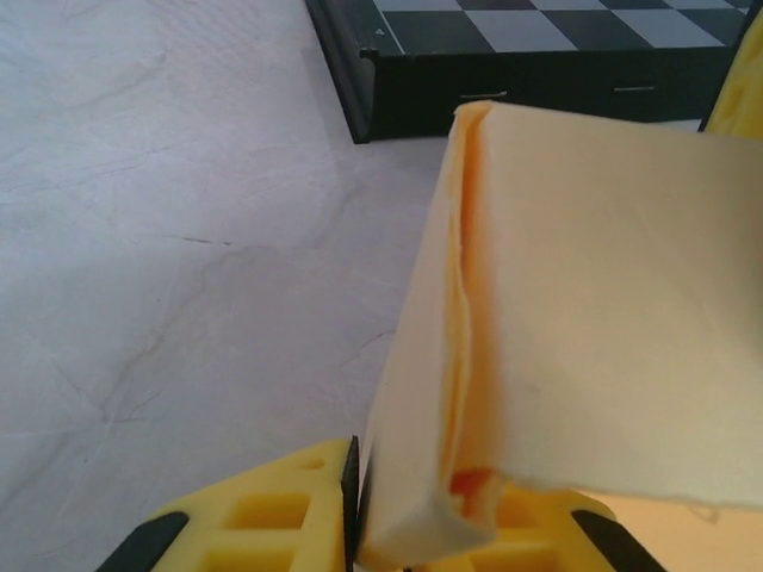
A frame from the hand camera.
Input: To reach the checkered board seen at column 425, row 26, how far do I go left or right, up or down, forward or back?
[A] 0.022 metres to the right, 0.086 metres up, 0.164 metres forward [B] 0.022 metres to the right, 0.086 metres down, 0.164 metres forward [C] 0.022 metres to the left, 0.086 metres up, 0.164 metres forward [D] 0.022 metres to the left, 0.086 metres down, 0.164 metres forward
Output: [A]
